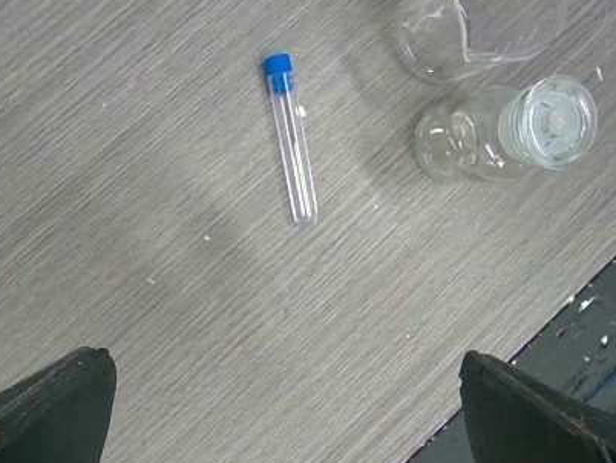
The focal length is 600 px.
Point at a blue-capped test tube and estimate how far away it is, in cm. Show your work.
Pixel: (290, 114)
Opposite edges: (277, 54), (310, 225)
Span in the image = √((310 - 277)² + (225 - 54)²) = 174 px
Real span ≈ 8.5 cm
Distance from the camera = focal length · real span / span in the image = 600 · 8.5 / 174 = 29.3 cm
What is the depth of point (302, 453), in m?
0.330
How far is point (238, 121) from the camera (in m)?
0.298
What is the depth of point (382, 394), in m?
0.340
